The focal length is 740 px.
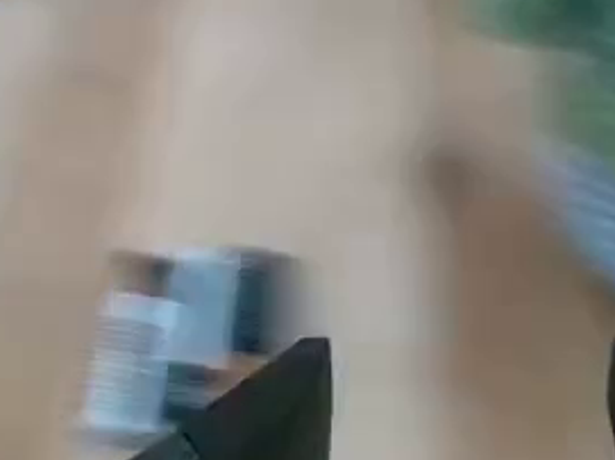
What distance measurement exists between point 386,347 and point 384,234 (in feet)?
0.128

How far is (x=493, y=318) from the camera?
20.1cm

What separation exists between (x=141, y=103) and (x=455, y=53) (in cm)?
11.5

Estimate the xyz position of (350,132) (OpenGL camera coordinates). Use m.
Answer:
(0.015, 0.033, -0.249)

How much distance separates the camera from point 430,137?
0.247 m

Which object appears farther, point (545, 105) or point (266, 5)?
point (266, 5)

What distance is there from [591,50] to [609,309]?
0.086m

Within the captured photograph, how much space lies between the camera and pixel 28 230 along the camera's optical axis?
22.7 centimetres

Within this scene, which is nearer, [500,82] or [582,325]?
[582,325]

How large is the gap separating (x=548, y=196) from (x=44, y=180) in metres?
0.158

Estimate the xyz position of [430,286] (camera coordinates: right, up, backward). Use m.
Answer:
(0.036, -0.016, -0.208)

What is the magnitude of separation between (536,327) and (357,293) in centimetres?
5.1

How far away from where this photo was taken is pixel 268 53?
276mm

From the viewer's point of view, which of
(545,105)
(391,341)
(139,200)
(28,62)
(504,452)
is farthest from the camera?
(28,62)

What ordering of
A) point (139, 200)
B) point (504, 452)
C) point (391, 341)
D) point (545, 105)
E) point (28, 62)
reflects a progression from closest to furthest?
point (504, 452) < point (391, 341) < point (139, 200) < point (545, 105) < point (28, 62)

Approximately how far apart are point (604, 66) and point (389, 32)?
0.498 ft

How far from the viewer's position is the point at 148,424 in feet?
0.605

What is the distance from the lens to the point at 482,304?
0.204 metres

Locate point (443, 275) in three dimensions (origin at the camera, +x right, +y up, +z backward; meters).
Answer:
(0.040, -0.013, -0.211)

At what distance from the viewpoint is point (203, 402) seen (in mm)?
185

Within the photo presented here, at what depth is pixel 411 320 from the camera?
0.661 ft

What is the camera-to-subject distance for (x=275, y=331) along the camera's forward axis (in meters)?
0.199

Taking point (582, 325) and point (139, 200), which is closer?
point (582, 325)
